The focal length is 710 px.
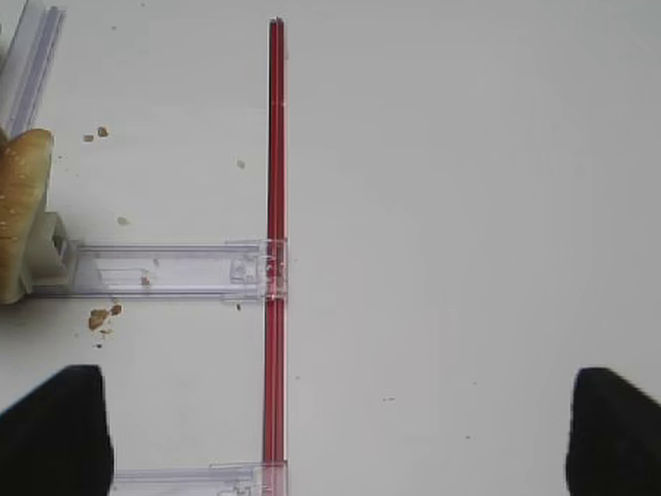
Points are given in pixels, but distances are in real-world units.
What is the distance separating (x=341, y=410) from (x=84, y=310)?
0.488 ft

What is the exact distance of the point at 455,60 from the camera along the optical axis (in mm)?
539

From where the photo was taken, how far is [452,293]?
414 mm

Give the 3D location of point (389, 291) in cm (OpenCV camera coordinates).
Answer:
(3.4, 2.5, 41.1)

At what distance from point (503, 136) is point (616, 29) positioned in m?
0.171

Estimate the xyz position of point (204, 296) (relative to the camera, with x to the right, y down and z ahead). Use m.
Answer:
(-0.071, 0.027, 0.401)

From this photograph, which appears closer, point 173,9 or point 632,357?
point 632,357

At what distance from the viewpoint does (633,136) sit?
1.648ft

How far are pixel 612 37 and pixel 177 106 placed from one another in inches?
13.70

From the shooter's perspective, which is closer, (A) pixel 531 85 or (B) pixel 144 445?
(B) pixel 144 445

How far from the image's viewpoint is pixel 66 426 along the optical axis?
0.103m

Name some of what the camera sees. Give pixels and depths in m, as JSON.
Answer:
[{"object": "bare white table", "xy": [528, 116], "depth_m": 0.508}, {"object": "thin red strip", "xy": [274, 264], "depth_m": 0.416}]

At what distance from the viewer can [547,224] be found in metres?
0.450

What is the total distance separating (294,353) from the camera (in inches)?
15.14

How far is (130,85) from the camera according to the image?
0.497 meters

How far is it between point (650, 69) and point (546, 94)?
0.310 feet

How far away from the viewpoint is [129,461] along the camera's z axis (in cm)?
34.5

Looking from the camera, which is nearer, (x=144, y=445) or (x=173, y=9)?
(x=144, y=445)
